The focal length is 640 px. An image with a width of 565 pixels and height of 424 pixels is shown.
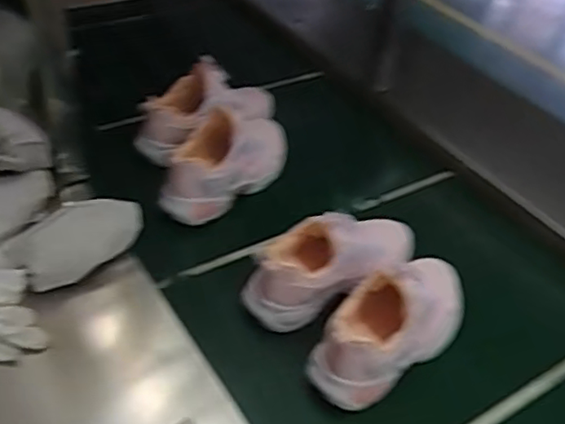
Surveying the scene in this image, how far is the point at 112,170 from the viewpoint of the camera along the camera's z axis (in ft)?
2.87

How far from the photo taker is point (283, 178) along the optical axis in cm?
88.5

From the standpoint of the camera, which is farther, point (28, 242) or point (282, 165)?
point (282, 165)

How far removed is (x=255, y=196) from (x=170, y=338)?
26.5 centimetres

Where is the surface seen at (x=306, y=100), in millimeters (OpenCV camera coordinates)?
(38, -179, 1031)

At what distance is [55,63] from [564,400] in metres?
0.79

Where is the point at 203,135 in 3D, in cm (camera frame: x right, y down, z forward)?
(-10.2, -9.8, 81.9)

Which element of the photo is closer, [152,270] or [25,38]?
[152,270]

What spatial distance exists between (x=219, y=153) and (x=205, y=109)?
6.7 centimetres

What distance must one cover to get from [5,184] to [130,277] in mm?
178

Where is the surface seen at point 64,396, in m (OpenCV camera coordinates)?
(-0.204, 0.173, 0.590)

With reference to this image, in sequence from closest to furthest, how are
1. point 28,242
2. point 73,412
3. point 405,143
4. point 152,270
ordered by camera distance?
point 73,412, point 28,242, point 152,270, point 405,143

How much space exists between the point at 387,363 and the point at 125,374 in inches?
10.07

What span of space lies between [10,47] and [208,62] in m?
0.28

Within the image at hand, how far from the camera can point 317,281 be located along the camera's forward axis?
2.201 feet

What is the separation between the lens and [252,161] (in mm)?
848

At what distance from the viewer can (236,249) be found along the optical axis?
763mm

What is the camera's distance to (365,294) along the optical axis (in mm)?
661

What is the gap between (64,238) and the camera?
2.160 feet

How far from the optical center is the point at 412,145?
1.01m

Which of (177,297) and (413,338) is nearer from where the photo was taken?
(413,338)

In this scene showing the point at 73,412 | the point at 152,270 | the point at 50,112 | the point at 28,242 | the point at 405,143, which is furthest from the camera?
the point at 405,143

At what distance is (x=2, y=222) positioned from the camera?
0.66m
